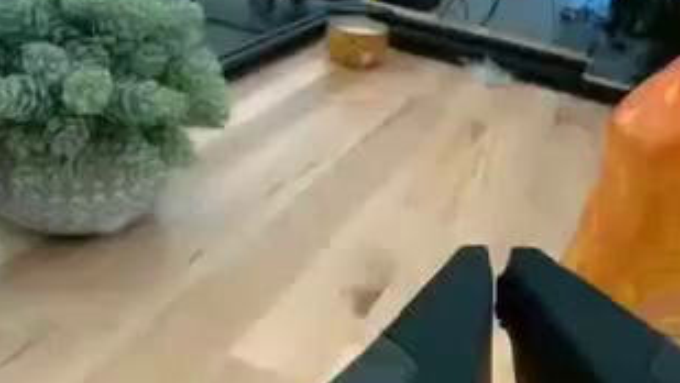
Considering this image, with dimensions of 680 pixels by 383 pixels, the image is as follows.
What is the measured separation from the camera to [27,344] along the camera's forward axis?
0.332 m

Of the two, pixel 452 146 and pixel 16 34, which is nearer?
pixel 16 34

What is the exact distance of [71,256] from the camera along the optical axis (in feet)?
1.278

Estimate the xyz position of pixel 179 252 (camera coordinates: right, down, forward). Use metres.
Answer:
(-0.085, 0.032, 0.402)

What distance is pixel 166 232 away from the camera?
419 mm

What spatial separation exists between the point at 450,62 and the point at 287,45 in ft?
0.567

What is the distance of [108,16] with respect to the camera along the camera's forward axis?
347 millimetres

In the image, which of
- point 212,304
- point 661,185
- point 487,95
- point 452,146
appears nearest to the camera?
point 661,185

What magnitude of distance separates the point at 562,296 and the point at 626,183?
269 mm

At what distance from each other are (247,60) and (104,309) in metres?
0.352

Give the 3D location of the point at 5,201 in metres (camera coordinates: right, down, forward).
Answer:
(-0.163, 0.004, 0.378)

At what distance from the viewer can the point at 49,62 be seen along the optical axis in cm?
32.5

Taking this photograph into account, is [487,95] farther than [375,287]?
Yes

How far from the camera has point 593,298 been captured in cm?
8.3

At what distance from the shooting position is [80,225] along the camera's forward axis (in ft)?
1.267

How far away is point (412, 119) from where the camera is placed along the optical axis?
1.980ft

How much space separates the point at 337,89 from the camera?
2.120ft

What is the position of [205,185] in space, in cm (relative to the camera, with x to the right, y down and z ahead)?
(-8.3, -0.4, 46.8)

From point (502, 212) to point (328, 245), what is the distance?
0.429 feet

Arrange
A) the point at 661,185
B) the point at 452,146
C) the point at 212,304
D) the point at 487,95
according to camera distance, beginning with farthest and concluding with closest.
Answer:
1. the point at 487,95
2. the point at 452,146
3. the point at 212,304
4. the point at 661,185

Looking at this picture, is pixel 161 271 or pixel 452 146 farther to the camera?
pixel 452 146

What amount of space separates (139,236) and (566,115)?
0.419 metres

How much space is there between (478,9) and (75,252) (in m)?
3.307
